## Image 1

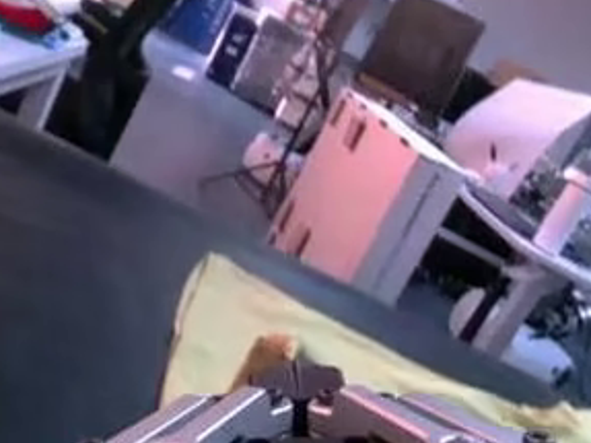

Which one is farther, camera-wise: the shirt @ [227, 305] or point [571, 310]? Point [571, 310]
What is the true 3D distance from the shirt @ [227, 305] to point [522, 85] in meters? 2.93 metres
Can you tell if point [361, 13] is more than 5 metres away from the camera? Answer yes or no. No
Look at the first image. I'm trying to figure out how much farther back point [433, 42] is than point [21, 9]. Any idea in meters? 1.35 metres
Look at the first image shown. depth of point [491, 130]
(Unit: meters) 2.89 metres
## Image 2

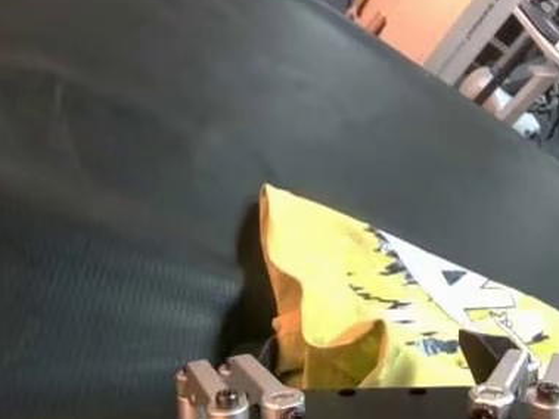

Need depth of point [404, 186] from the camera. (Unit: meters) 0.35 metres
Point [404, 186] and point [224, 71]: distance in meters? 0.15 metres
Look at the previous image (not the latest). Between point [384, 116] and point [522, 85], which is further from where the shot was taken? Point [522, 85]
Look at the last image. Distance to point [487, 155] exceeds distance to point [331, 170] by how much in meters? 0.14 metres
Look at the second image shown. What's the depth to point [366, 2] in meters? 1.61 metres
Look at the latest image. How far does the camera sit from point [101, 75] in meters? 0.26 metres
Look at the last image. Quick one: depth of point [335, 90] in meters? 0.38 metres
